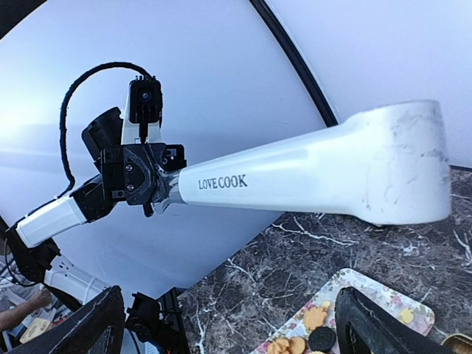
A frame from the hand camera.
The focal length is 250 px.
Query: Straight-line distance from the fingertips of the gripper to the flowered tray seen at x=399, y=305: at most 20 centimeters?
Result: no
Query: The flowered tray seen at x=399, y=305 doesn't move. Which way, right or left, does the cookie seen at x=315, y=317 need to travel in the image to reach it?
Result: right
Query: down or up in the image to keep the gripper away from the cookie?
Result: up
